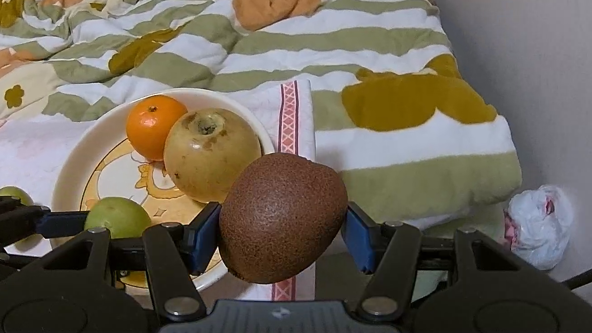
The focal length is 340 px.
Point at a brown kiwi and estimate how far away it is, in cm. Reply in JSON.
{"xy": [286, 206], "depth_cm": 11.8}
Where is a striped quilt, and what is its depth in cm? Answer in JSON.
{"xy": [348, 20], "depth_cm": 72.5}
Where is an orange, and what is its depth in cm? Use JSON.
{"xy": [150, 121], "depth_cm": 26.6}
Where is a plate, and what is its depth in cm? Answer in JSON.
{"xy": [103, 165], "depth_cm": 29.3}
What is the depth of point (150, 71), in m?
0.611
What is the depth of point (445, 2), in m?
0.942
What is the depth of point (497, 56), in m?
0.680
